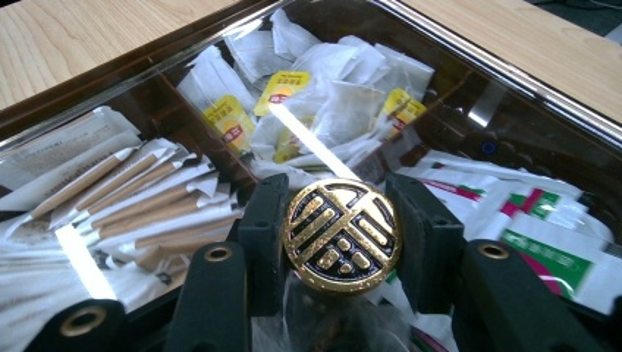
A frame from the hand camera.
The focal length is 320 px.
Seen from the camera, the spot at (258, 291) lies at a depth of 7 centimeters.
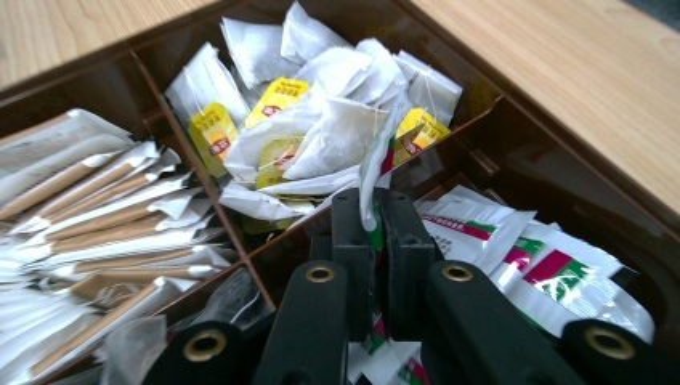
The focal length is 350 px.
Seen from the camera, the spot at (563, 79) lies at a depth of 23 centimeters.
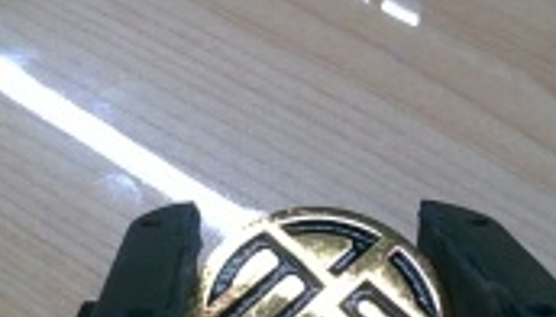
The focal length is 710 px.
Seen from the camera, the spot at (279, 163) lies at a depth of 13 centimeters.
